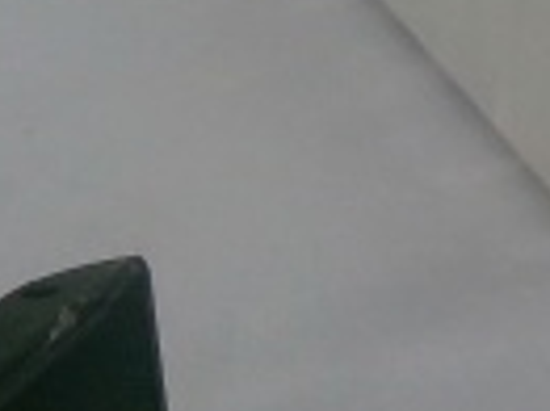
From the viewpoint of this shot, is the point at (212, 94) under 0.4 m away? yes
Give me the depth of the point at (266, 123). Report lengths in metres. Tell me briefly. The point at (266, 123) sits about 0.227 m away.
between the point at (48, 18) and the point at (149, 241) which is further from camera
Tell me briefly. I think the point at (48, 18).
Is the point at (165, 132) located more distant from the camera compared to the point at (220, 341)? yes
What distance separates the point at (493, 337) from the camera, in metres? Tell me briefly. 0.178 m.
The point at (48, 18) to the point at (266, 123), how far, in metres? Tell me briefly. 0.071 m
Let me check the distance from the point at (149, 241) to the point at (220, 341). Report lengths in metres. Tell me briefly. About 0.031 m, straight-line.
